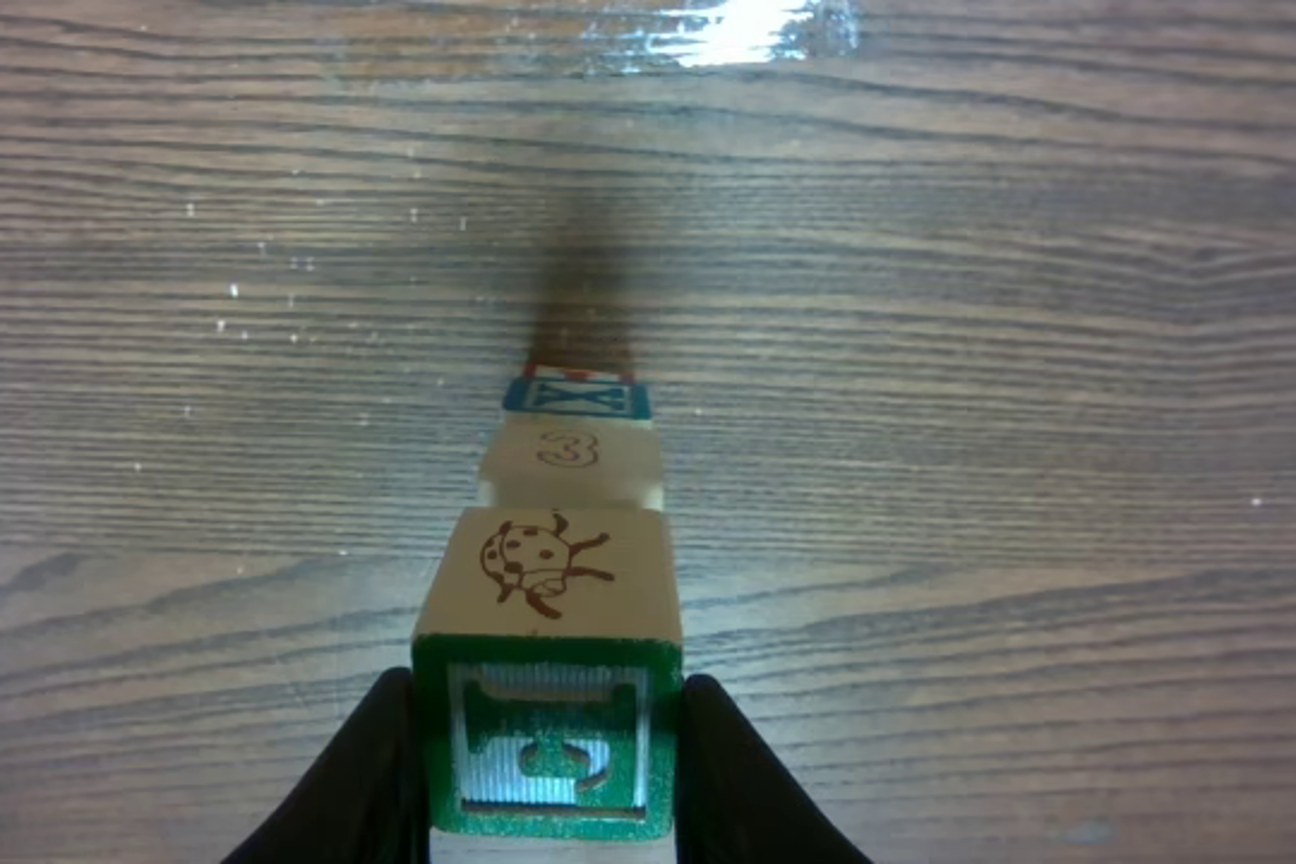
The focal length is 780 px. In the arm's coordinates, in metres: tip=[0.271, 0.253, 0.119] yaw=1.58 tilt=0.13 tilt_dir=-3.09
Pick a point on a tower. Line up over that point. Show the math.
Tower: pixel (546, 577)
Where the gripper would land: (574, 714)
Gap right in the picture ≈ -0.003 m
Gap up in the picture ≈ 0.016 m
Picture right, in the arm's axes = (cos(yaw), sin(yaw)) = (cos(1.58), sin(1.58)) = (-0.009, 1.000)
Picture up, in the arm's axes = (-sin(yaw), cos(yaw)) = (-1.000, -0.009)
Move = gap right × picture right + gap up × picture up = -0.003 × (-0.009, 1.000) + 0.016 × (-1.000, -0.009) = (-0.016, -0.003) m
Goal = tip + move = (0.271, 0.253) + (-0.016, -0.003) = (0.255, 0.250) m
Length of the move = √((-0.016)² + (-0.003)²) = 0.016 m
Lined up before moving (within 0.02 m)? 0.016 < 0.02, so yes
